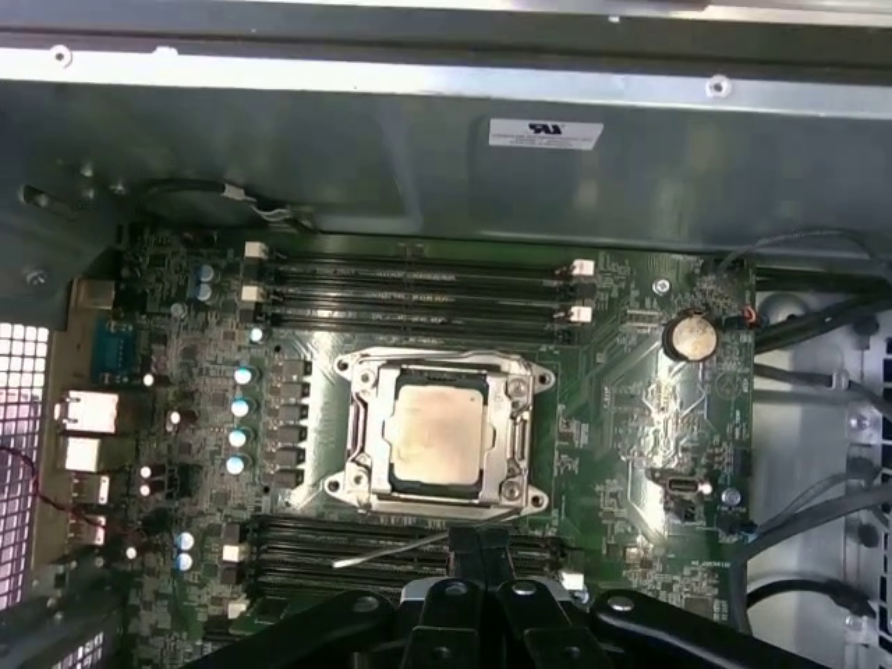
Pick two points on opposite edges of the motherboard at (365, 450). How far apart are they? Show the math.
Physical span ≈ 28.4 cm
Edges: (137, 447), (750, 457)
Span in pixels = sqrt((750 - 137)^2 + (457 - 447)^2) = 613 px
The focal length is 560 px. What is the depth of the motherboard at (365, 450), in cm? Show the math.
Depth = focal length * physical span / span in pixels = 560 * 28.4 / 613 = 25.9 cm
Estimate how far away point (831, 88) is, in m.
0.111
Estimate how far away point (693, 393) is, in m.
0.254
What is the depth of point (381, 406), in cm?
25.2
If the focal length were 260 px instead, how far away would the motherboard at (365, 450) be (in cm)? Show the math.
Depth = focal length * physical span / span in pixels = 260 * 28.4 / 613 = 12.0 cm
